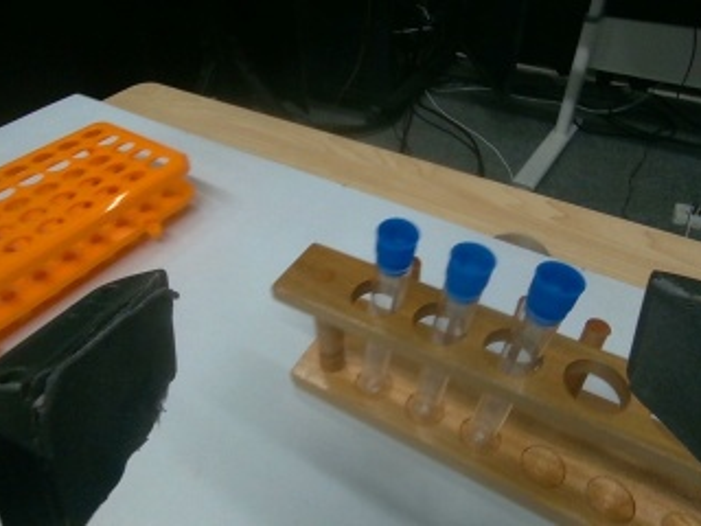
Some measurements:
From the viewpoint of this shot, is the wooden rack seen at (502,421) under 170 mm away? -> Nope
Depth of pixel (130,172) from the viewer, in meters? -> Looks like 0.362 m.
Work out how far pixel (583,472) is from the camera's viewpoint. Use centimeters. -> Roughly 21.8 cm.
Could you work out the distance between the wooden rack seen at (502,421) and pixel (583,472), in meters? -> Roughly 0.043 m.
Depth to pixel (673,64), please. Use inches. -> Looks like 52.9 in.
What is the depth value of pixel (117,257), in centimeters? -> The depth is 36.2 cm.
